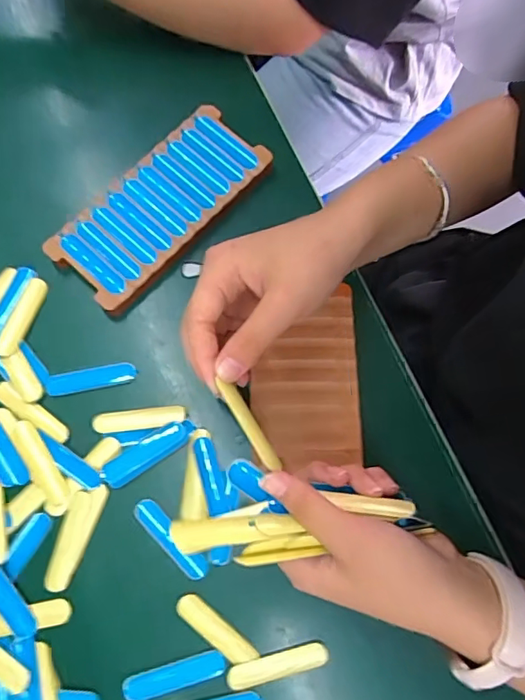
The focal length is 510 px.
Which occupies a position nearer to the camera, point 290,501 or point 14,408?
point 290,501

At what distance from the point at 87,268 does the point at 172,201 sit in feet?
0.268

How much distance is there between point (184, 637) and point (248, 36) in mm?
458

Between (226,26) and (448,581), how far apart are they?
1.421 ft

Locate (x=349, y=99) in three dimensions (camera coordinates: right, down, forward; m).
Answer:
(0.108, -0.313, 0.635)

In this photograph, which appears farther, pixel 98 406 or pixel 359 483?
pixel 98 406

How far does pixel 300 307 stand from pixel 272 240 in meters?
0.041

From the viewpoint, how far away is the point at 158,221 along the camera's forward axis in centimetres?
38.4

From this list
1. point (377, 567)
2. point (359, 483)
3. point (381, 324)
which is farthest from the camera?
point (381, 324)

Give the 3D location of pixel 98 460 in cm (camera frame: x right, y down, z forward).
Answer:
(-11.3, 7.6, 34.9)

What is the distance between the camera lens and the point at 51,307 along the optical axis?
379mm

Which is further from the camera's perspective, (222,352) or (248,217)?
(248,217)

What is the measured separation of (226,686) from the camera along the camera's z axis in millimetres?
318

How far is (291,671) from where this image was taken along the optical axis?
0.321 metres

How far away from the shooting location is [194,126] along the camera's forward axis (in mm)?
409

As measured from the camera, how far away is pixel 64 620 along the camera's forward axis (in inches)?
12.77

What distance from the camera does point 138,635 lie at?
0.324 meters

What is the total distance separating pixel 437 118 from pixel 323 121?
254 millimetres

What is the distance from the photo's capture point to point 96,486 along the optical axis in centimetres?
34.4

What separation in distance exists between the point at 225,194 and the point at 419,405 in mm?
214

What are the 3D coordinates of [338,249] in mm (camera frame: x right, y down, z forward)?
(42, -56, 284)

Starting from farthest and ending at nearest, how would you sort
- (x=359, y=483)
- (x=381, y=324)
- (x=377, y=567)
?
(x=381, y=324), (x=359, y=483), (x=377, y=567)

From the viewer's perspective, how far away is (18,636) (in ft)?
1.048
